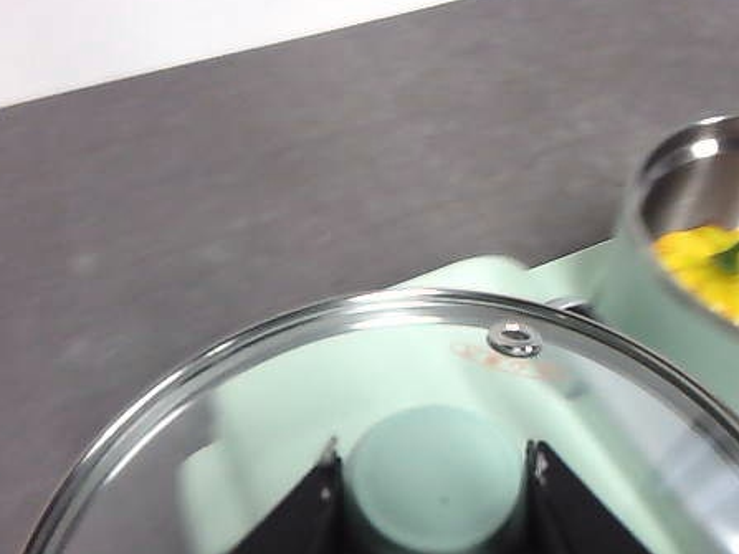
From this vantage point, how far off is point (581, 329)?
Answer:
Maybe 18.6 cm.
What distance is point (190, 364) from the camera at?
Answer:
Close to 18.2 cm.
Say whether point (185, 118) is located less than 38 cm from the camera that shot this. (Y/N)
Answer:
N
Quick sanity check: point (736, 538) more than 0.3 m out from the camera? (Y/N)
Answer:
N
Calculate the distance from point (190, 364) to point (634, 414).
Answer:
They're about 10.6 cm apart.
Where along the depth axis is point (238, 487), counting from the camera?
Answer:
About 16.5 cm from the camera.
